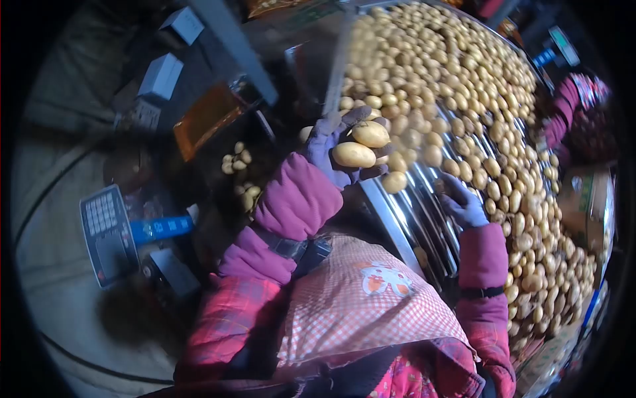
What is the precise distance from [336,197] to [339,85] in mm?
294

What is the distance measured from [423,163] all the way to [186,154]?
2.577ft

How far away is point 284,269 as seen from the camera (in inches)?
10.98

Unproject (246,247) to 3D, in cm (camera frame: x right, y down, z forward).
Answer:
(-10.6, 6.2, 26.9)

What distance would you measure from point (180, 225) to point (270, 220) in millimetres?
596

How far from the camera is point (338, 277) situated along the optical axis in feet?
0.802

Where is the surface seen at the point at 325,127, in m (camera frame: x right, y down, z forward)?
(0.005, -0.094, 0.243)

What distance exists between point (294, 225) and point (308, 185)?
5.6 centimetres

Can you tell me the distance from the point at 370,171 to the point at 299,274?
0.641ft

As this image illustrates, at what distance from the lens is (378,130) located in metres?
0.252

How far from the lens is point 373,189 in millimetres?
383

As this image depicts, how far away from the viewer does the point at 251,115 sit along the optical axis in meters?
0.567

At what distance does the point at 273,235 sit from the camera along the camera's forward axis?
0.280 m

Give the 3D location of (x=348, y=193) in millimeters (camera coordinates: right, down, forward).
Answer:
(71, -26, 534)

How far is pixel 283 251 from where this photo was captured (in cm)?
28.4

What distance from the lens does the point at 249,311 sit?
19.5cm

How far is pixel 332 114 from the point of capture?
0.790 ft
